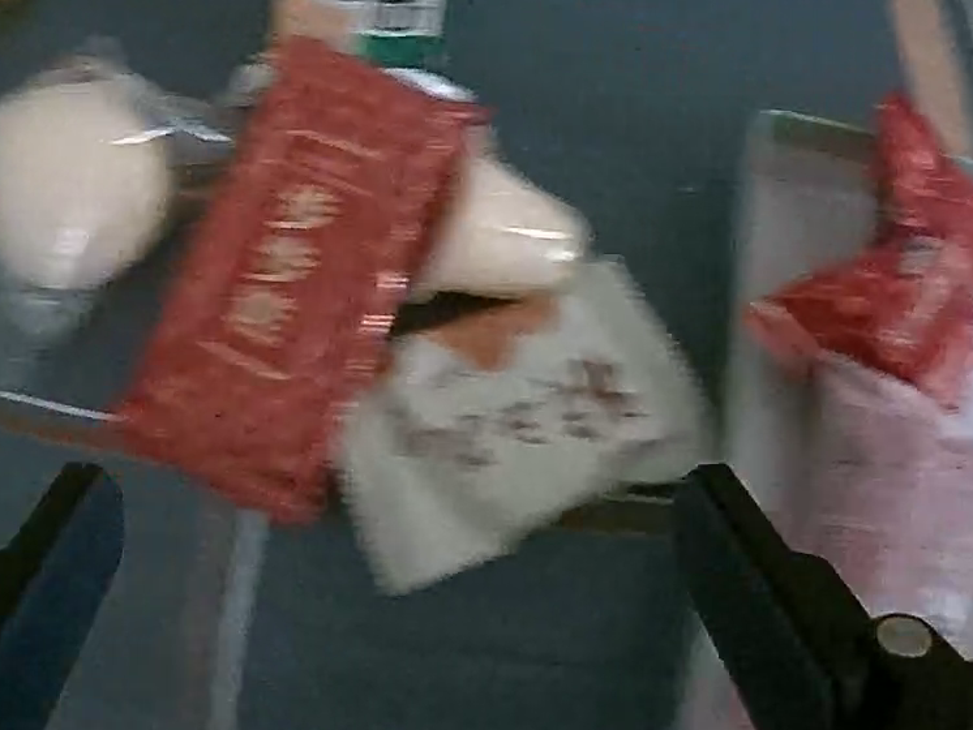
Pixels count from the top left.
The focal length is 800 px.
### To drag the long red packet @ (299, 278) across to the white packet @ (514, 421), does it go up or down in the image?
down

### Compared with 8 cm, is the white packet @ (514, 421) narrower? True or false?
true

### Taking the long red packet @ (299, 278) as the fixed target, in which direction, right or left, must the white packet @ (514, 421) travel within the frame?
left

